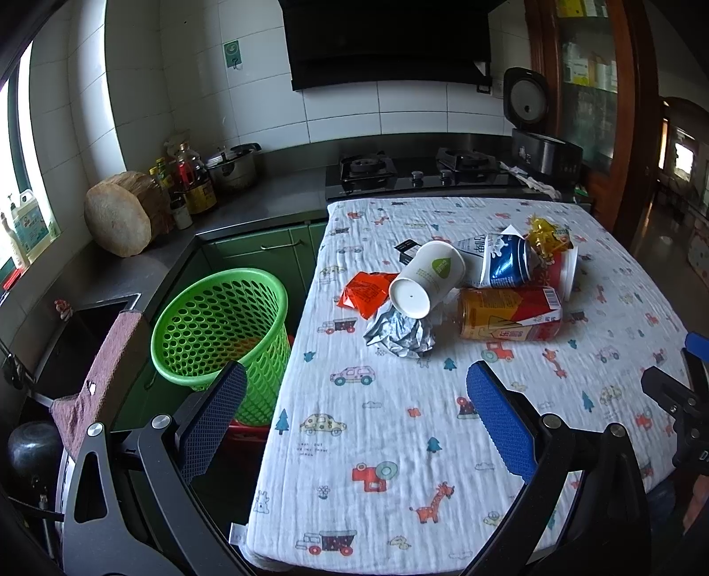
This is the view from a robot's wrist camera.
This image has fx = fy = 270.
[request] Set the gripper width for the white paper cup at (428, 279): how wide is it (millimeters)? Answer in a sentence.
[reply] The estimated width of the white paper cup at (428, 279) is 57 millimeters.
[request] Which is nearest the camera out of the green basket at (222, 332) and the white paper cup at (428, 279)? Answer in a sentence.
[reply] Between the green basket at (222, 332) and the white paper cup at (428, 279), the lens is nearest to the white paper cup.
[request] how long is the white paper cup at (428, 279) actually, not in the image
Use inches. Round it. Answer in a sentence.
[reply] Judging from the image, the white paper cup at (428, 279) is about 4 inches long.
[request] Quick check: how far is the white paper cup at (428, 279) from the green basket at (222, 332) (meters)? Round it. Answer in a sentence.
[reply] The distance separating the white paper cup at (428, 279) and the green basket at (222, 332) is roughly 0.48 meters.
